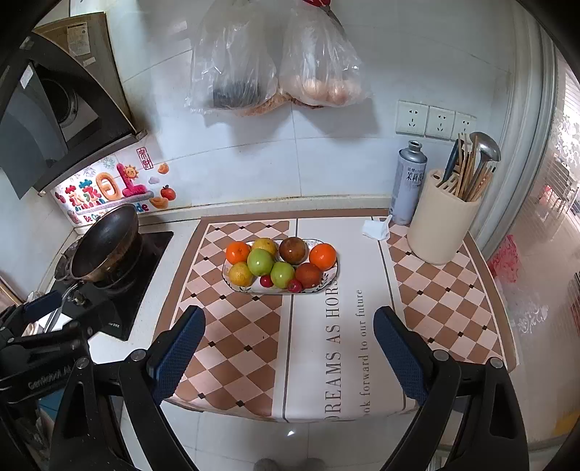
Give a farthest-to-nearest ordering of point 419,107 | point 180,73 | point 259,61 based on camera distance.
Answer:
point 419,107, point 180,73, point 259,61

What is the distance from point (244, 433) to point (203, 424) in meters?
0.233

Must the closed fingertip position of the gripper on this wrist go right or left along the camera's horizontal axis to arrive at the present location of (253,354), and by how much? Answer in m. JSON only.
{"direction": "left", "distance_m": 0.070}

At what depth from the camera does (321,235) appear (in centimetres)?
61.1

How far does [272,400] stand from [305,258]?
13.31 inches

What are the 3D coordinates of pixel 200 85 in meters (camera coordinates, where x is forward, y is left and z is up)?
(0.314, 0.163, 0.298)

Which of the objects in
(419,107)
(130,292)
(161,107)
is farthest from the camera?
(130,292)

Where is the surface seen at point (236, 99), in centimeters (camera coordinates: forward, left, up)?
(36.0, 10.1, 28.5)

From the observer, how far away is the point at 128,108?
0.426 meters

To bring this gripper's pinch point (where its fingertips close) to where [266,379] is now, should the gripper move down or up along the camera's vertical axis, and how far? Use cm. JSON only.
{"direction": "down", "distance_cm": 22.0}

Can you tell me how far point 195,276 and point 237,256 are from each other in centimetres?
14.7

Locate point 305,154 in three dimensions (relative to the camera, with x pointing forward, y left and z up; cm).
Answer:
(55.9, -4.5, 24.3)

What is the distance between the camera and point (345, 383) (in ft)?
1.146

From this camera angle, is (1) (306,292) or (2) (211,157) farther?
(2) (211,157)

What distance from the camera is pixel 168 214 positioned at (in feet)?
2.383

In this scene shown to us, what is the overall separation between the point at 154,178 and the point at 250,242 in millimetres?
411

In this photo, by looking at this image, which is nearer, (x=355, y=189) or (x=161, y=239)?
(x=355, y=189)

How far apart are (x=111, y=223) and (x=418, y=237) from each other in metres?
0.958

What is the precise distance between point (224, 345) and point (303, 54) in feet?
1.970

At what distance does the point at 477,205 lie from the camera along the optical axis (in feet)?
1.140

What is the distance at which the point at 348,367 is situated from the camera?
0.369 meters

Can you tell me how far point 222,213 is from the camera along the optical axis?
717mm

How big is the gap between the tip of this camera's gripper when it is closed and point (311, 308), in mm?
357

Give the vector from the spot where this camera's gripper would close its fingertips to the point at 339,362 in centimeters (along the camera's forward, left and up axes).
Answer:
(24.9, -9.6, -18.8)

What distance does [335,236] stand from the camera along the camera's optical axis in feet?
1.977

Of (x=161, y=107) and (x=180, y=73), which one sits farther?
(x=161, y=107)

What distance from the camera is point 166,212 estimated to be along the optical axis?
2.371 ft
